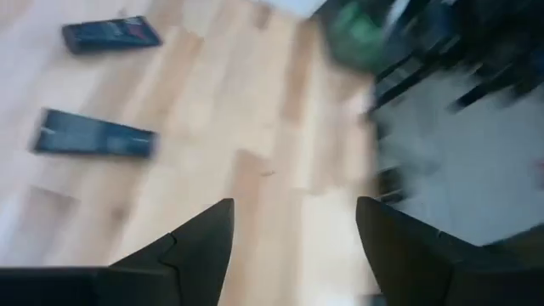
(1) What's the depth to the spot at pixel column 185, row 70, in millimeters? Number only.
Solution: 376
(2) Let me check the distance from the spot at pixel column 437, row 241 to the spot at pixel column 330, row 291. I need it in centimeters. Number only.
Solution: 34.1
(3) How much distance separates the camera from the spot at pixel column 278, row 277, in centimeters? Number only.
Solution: 33.7
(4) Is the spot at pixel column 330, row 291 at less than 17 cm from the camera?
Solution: nope
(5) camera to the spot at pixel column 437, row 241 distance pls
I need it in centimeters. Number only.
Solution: 6.8
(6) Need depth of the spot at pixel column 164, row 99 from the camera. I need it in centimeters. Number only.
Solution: 34.3
